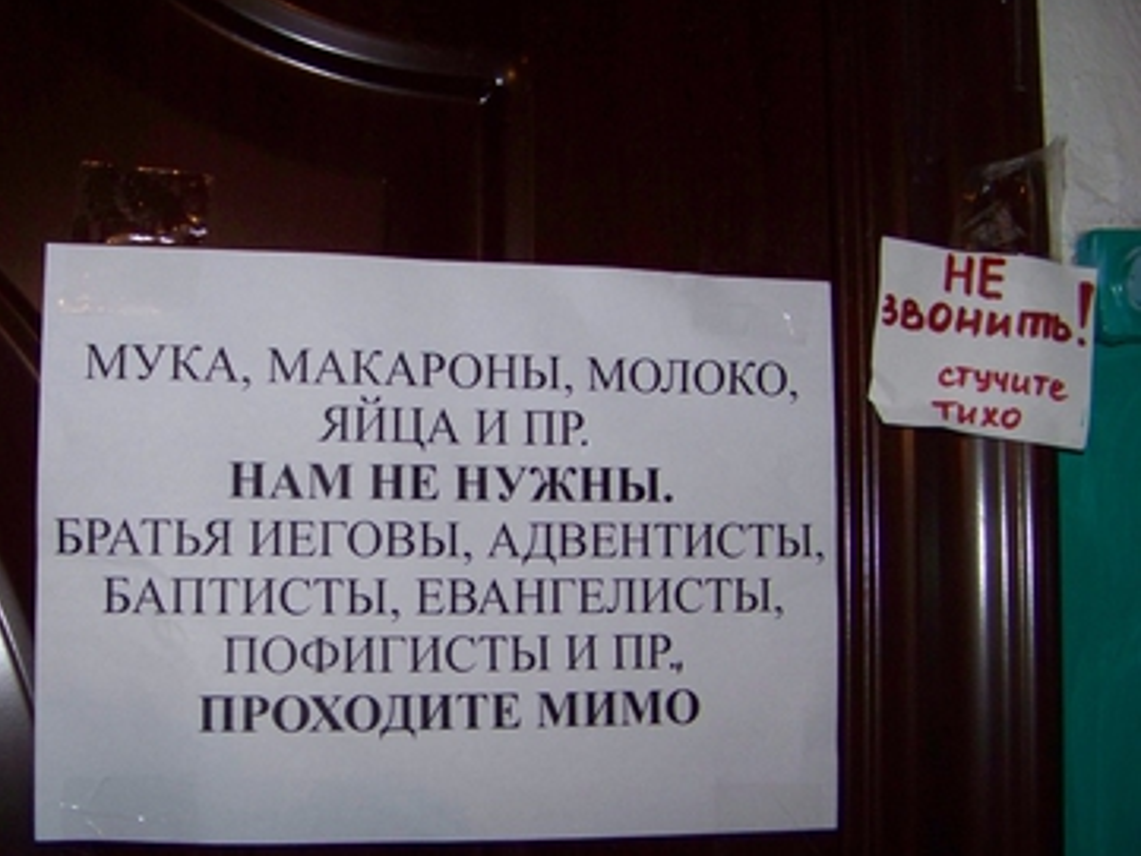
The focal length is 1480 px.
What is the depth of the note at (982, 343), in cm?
57.8
